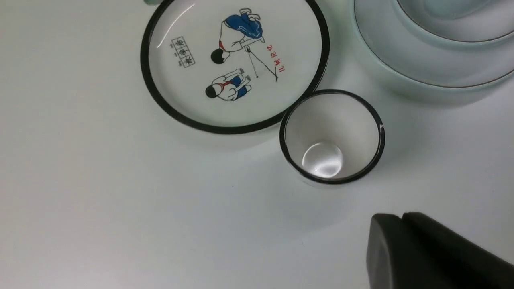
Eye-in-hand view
Q1. i need the depth for the black-rimmed cup at (x=332, y=133)
A1. Approx. 321mm

Q2. What's the minimum gripper opening that fits around the black-rimmed cup at (x=332, y=133)?
A2. Approx. 75mm

